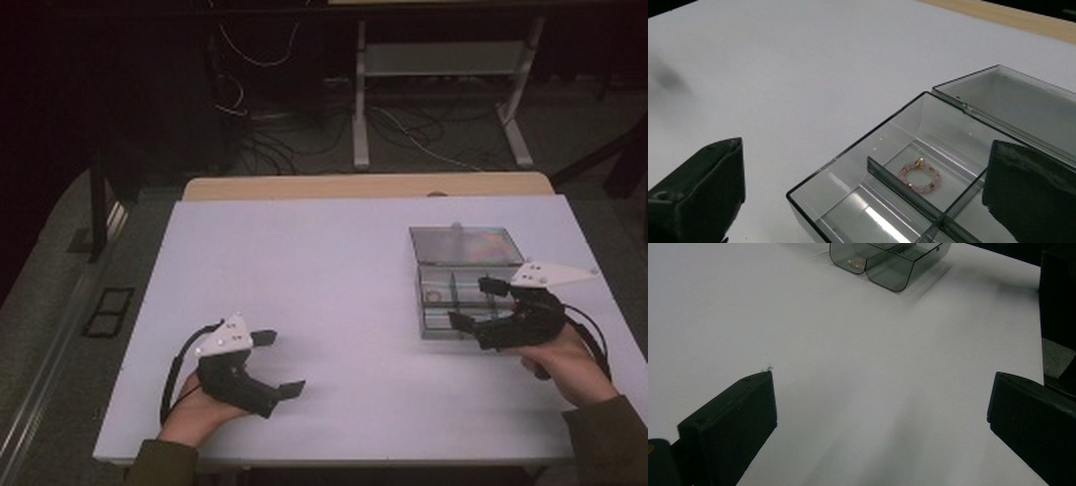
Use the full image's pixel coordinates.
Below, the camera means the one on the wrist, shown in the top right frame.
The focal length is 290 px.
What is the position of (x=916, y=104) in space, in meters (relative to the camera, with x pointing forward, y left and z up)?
(0.211, -0.038, 0.012)

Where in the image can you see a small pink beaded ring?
(918,174)

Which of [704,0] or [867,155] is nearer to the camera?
[867,155]

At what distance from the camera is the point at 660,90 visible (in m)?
0.31

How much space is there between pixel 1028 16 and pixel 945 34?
0.15 meters

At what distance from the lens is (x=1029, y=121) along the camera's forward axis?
24.4 cm

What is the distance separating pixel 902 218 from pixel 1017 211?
11.4 centimetres

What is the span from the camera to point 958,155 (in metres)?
0.22

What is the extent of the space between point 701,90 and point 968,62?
0.28 metres

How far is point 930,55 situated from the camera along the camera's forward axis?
318 millimetres

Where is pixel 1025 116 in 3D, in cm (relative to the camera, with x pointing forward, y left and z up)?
(24.8, -13.1, 0.4)

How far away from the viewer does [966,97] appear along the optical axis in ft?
0.88

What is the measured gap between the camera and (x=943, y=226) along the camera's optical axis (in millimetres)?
174

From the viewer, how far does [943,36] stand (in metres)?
0.34

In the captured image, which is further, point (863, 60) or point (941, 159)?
point (863, 60)

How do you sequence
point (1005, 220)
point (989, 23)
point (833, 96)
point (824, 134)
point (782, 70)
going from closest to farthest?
point (1005, 220) < point (824, 134) < point (833, 96) < point (782, 70) < point (989, 23)

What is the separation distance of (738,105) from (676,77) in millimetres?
111

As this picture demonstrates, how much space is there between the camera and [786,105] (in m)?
0.28
